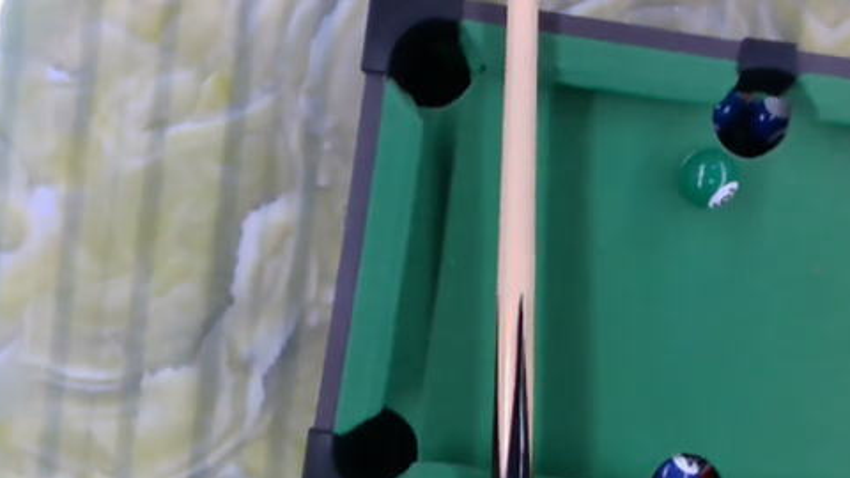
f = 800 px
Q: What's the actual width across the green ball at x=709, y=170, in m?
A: 0.025 m
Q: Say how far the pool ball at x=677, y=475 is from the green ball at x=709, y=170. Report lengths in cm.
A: 14.1 cm
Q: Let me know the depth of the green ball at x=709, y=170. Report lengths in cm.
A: 34.6 cm
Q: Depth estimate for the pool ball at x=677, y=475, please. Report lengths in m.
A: 0.378 m
